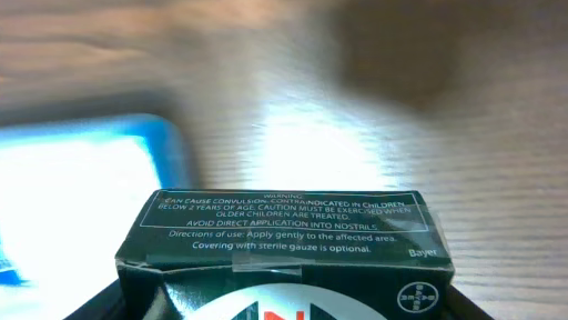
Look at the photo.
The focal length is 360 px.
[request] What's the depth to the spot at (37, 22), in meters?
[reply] 0.200 metres
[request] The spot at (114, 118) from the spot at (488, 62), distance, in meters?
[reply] 0.193 metres
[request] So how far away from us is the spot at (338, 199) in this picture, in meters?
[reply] 0.079 metres
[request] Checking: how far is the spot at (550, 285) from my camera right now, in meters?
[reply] 0.172 metres
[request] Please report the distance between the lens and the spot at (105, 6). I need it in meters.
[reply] 0.183 metres
